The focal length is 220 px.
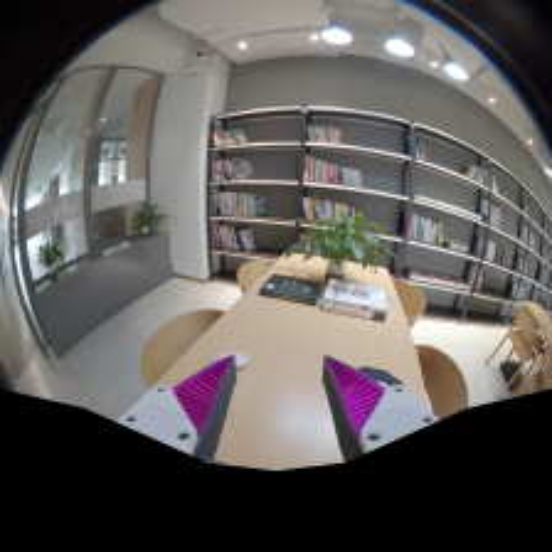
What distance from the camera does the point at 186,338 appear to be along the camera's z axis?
76.6 centimetres

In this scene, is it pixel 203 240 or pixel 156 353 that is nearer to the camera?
pixel 156 353

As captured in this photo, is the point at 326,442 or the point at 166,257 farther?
the point at 166,257

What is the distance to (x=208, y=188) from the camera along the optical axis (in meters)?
2.322

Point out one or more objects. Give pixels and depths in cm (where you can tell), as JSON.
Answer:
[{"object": "tall glass wall", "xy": [75, 186]}, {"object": "table", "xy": [284, 346], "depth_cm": 63.2}]

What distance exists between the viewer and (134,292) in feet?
7.192

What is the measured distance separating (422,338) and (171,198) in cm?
332.0

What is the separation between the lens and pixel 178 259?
2738 millimetres

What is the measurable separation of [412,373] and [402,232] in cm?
190.0

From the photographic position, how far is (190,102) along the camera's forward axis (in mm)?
1836

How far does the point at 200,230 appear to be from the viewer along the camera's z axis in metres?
2.448

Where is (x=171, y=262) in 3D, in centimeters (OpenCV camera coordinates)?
(-147.0, -17.9, 276.2)

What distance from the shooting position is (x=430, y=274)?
2.004 meters

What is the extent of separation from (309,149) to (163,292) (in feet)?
7.912

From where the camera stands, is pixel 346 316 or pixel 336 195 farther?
pixel 336 195

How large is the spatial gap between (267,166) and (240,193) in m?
0.453

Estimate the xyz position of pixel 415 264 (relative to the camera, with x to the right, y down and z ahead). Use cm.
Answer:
(165.1, -12.3, 218.4)

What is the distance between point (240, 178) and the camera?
2247 millimetres
